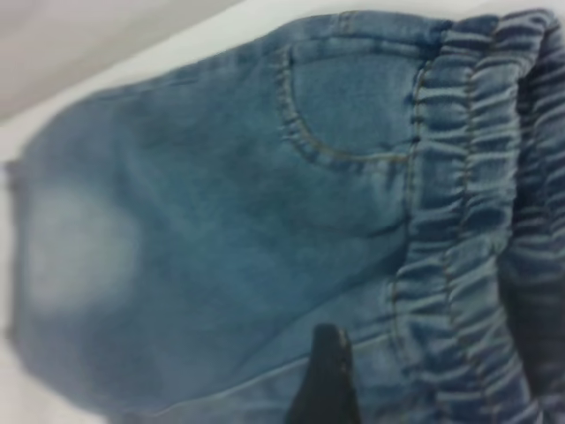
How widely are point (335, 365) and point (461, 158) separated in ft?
0.46

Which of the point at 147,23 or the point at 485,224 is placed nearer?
the point at 485,224

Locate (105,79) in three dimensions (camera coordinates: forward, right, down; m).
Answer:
(0.504, -0.161, -0.128)

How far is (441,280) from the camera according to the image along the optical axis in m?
0.20

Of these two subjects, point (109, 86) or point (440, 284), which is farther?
point (109, 86)

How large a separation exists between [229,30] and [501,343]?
29.1 cm

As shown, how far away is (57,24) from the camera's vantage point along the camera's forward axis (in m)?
0.50

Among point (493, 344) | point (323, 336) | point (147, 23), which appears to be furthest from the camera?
point (147, 23)

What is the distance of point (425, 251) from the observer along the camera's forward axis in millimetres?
216

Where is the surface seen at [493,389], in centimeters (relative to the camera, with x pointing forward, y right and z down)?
(18.4, 7.3, 5.9)

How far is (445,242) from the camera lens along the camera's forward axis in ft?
0.70

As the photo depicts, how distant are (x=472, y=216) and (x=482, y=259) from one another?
0.02m

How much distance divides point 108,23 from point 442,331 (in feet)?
1.43

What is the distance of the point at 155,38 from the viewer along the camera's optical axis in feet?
1.49

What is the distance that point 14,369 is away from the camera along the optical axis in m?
0.55

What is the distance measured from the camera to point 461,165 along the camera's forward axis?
21.6cm

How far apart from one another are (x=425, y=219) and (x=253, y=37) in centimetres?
21.1

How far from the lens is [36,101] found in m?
0.60

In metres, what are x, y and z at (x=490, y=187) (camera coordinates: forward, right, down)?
(0.206, 0.081, -0.011)

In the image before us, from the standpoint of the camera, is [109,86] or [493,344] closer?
[493,344]

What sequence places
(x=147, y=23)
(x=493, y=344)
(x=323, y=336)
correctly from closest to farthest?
(x=323, y=336), (x=493, y=344), (x=147, y=23)

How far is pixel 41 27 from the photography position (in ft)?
1.67

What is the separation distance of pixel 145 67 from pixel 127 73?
0.03 metres
